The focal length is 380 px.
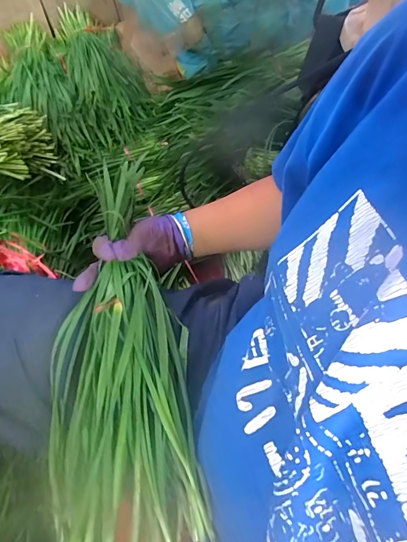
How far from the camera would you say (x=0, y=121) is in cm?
68.6

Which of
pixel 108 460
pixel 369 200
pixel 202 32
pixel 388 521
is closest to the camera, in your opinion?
pixel 388 521

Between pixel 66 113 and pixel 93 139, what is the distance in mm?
84

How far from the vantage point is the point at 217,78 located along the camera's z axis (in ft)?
2.741

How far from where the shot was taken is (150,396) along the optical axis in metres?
0.367

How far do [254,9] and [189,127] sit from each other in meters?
0.295

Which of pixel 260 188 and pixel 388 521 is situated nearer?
pixel 388 521

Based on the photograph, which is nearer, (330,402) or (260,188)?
(330,402)

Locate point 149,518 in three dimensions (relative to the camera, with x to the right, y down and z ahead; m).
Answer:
(-0.044, 0.205, 0.347)

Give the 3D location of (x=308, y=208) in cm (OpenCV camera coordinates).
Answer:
(7.0, -4.2, 24.5)

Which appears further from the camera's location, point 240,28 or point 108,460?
point 240,28

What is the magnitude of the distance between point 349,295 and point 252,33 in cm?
81.3

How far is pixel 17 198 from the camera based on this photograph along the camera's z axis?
2.377ft

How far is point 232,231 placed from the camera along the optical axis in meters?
0.477

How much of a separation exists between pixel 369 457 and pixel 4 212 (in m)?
0.696

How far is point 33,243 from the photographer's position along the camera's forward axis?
695 mm

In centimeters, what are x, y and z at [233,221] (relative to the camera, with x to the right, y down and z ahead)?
(3.8, -6.6, 47.5)

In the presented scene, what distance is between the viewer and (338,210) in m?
0.225

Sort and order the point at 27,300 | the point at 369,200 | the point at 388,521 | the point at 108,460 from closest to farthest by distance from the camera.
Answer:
the point at 388,521
the point at 369,200
the point at 108,460
the point at 27,300

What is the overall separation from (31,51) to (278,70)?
63.1cm

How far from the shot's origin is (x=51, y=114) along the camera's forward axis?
839 millimetres

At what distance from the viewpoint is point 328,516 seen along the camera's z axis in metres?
0.219

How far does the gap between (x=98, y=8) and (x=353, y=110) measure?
3.725 feet
